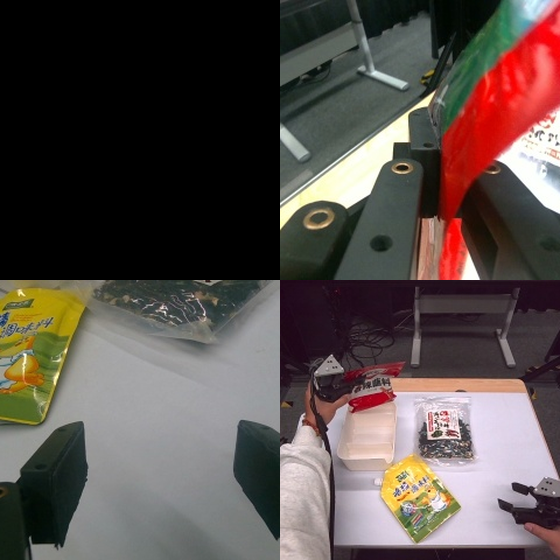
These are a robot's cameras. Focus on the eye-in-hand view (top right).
From where the picture was taken, pixel (357, 116) is about 1.55 meters away.
Between pixel (358, 97) and pixel (355, 142), the one that comes first in depth is pixel (355, 142).
Between pixel (324, 182) and pixel (404, 53), the one lying at greater depth is pixel (404, 53).
The distance from pixel (510, 183) to pixel (324, 182) is 0.34 meters.
The camera is separated from pixel (338, 221) by 0.06 meters.
Pixel (510, 183) appears at a camera distance of 0.07 meters.
